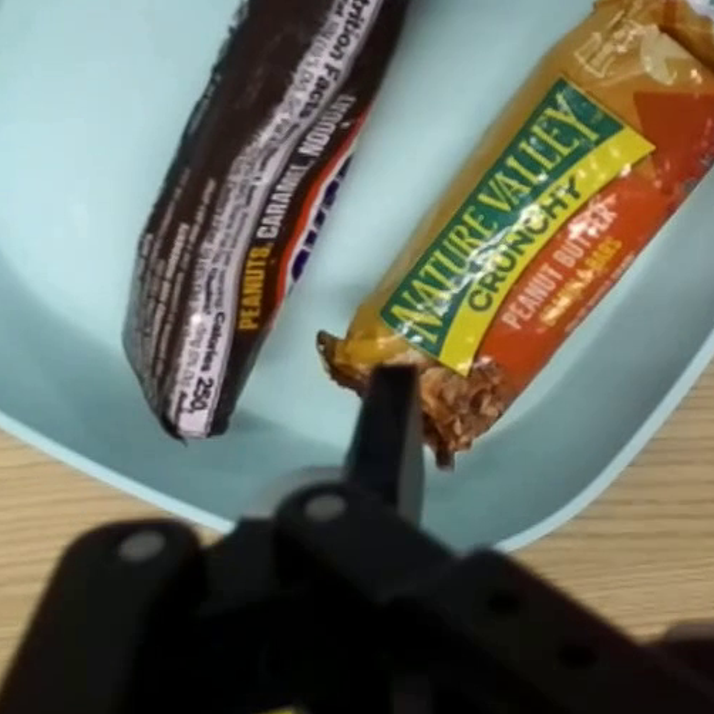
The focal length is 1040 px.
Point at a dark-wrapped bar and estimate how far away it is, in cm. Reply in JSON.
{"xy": [276, 167], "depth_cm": 21.4}
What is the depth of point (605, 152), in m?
0.216
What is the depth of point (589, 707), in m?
0.078
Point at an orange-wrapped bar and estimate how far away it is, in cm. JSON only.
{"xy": [553, 196], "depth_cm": 21.9}
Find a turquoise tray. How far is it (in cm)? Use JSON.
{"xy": [57, 96], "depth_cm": 23.6}
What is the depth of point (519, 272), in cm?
22.4
